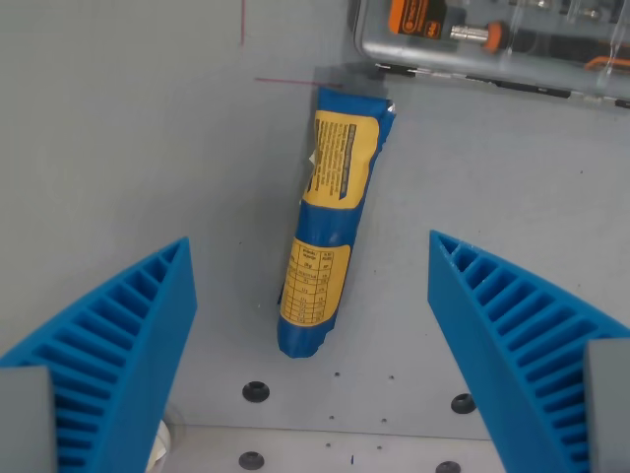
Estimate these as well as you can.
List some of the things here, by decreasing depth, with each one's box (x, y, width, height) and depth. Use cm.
- white round object: [146, 421, 24, 52]; 39.2 cm
- blue and yellow tube: [278, 89, 117, 269]; 29.3 cm
- orange and black screwdriver: [450, 22, 180, 50]; 28.6 cm

